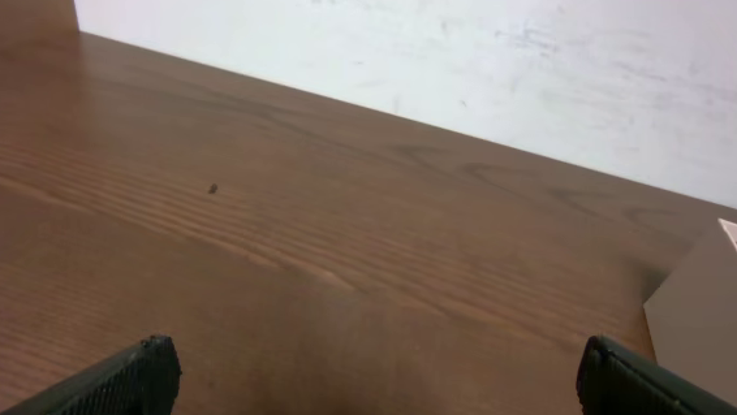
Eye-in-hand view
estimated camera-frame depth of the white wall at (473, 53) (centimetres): 55.3
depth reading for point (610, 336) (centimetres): 34.5
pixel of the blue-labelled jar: not in this picture
